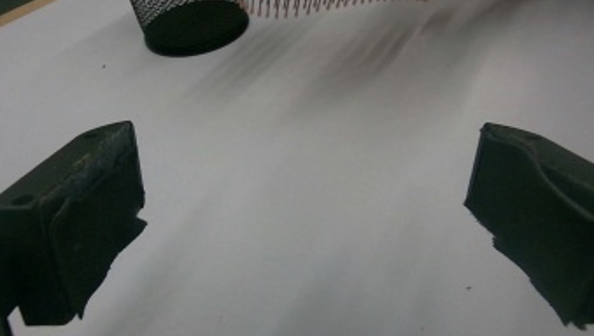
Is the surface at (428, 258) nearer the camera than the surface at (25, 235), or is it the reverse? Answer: The surface at (25, 235).
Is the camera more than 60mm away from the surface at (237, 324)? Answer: Yes.
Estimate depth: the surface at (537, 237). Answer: 77mm.
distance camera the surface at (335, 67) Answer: 239mm.
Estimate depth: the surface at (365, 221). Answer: 159mm.
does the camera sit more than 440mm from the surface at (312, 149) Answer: No.
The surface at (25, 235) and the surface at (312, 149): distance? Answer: 141mm.
